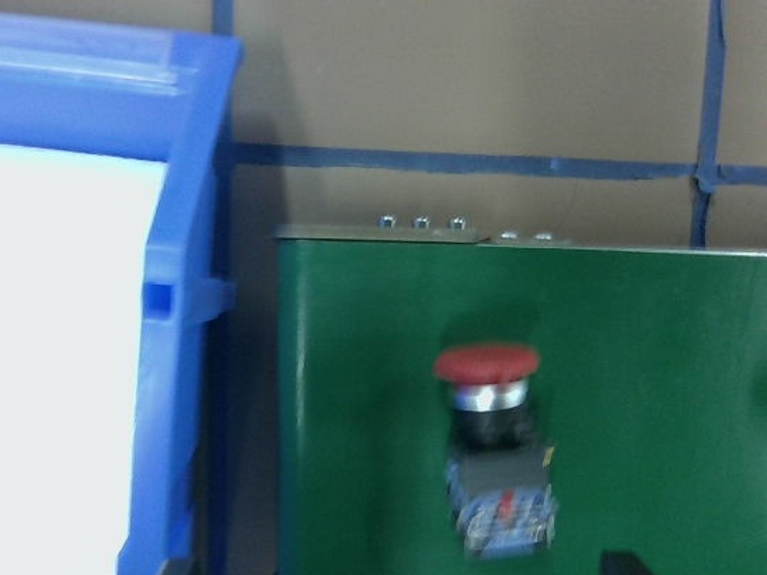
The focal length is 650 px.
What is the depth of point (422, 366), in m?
0.262
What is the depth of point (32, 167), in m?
0.285
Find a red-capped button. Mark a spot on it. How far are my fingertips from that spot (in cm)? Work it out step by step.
Where the fingertips would meet: pixel (394, 572), depth ≈ 16.0 cm
Red-capped button: pixel (476, 363), depth ≈ 25.3 cm
Forward = object depth - fingertip depth = 25.3 - 16.0 = 9.3 cm
Right of the fingertips ≈ 3.9 cm
Down from the fingertips ≈ -4.8 cm
Distance = sqrt(forward^2 + right^2 + down^2) = sqrt(9.3^2 + 3.9^2 + (-4.8)^2) = 11.2 cm
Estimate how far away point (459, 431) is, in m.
0.262
